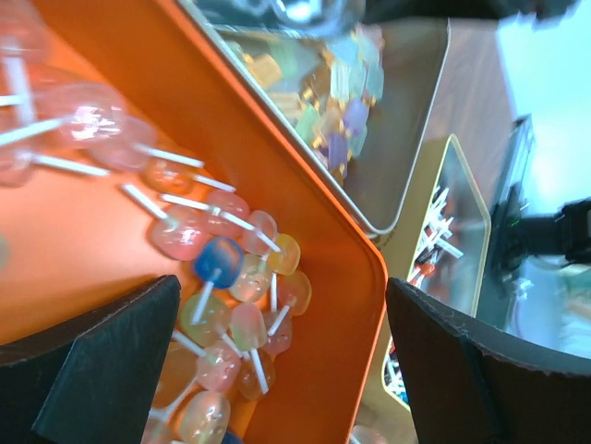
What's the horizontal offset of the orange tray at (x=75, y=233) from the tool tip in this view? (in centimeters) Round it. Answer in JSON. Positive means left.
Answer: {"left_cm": 7}
